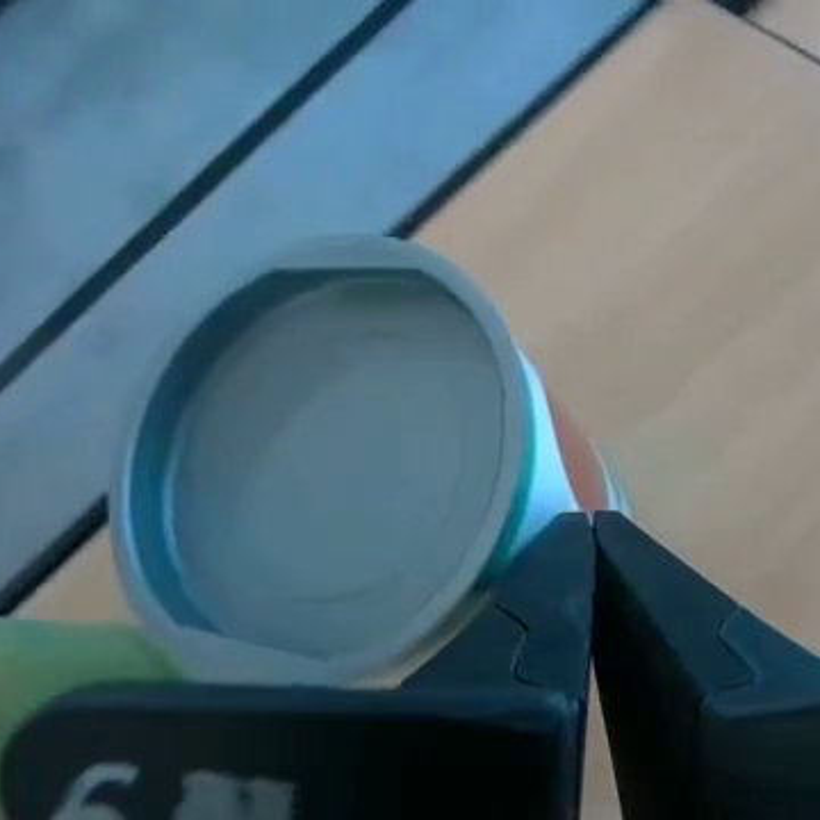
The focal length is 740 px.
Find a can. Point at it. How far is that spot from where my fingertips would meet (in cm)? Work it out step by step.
Where the fingertips would meet: at (584, 546), depth ≈ 11.0 cm
Can: at (361, 456), depth ≈ 10.9 cm
Forward = object depth - fingertip depth = 10.9 - 11.0 = -0.1 cm
Right of the fingertips ≈ -3.3 cm
Down from the fingertips ≈ -1.3 cm
Distance = sqrt(forward^2 + right^2 + down^2) = sqrt((-0.1)^2 + (-3.3)^2 + (-1.3)^2) = 3.5 cm
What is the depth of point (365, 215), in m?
1.408
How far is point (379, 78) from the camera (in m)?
1.520
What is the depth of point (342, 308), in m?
0.116
